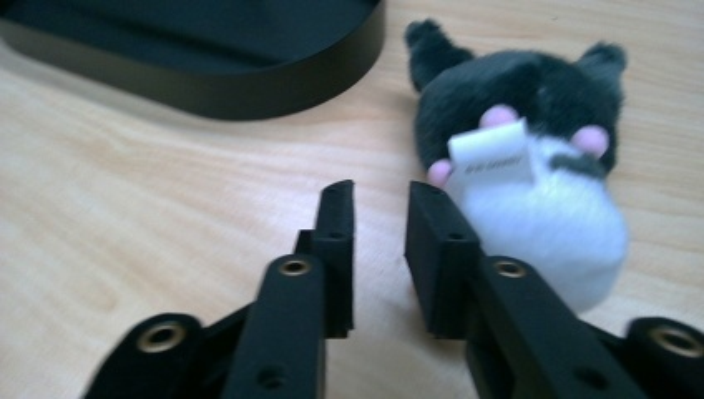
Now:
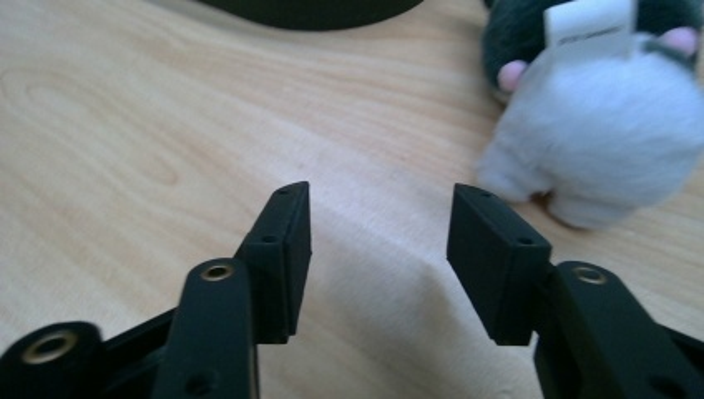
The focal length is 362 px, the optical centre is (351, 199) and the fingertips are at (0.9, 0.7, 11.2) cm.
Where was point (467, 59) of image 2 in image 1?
[407, 138]
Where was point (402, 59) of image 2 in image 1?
[343, 143]
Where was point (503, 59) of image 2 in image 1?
[432, 155]
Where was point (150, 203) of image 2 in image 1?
[86, 335]
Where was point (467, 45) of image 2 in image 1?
[406, 123]
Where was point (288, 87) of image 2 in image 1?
[229, 186]
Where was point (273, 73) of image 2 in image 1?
[214, 172]
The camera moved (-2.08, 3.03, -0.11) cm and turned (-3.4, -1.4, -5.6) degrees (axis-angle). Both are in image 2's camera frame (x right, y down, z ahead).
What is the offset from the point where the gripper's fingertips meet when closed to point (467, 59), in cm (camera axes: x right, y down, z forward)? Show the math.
Same point in image 1: (407, 138)
Lens distortion: small
Without the rotation = (407, 138) rotated by (3.4, 1.4, 5.6) degrees = (424, 122)
Disparity in y = 122 - 59 = 63 px
Pixels from centre = 122 - 199 = -77 px
Depth = (focal length * move down - pixels from centre * move ahead) / disparity = (362 * 3.03 - (-77) * (-0.11)) / 63 = (1096.86 - 8.47) / 63 = 1088.39 / 63 = 17.3 cm
Right of the camera = (x - centre x) * depth / focal length = (467 - 351) * 17.3 / 362 = 5.5 cm
Down from the camera = (y - centre y) * depth / focal length = (59 - 199) * 17.3 / 362 = -6.7 cm
Offset = (right, down, depth) - fingertips = (5.5, -6.7, 17.3) - (0.9, 0.7, 11.2) = (4.6, -7.4, 6.1) cm
Is that point where the fingertips would close? no
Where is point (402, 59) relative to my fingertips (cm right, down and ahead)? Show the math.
Same point in image 1: (343, 143)
Lens distortion: small
Without the rotation = (343, 143) rotated by (3.4, 1.4, 5.6) degrees = (358, 121)
Disparity in y = 121 - 59 = 62 px
Pixels from centre = 121 - 199 = -78 px
Depth = (focal length * move down - pixels from centre * move ahead) / disparity = (362 * 3.03 - (-78) * (-0.11)) / 62 = (1096.86 - 8.58) / 62 = 1088.28 / 62 = 17.6 cm
Right of the camera = (x - centre x) * depth / focal length = (402 - 351) * 17.6 / 362 = 2.5 cm
Down from the camera = (y - centre y) * depth / focal length = (59 - 199) * 17.6 / 362 = -6.8 cm
Offset = (right, down, depth) - fingertips = (2.5, -6.8, 17.6) - (0.9, 0.7, 11.2) = (1.6, -7.5, 6.4) cm
Is that point where the fingertips would close? no
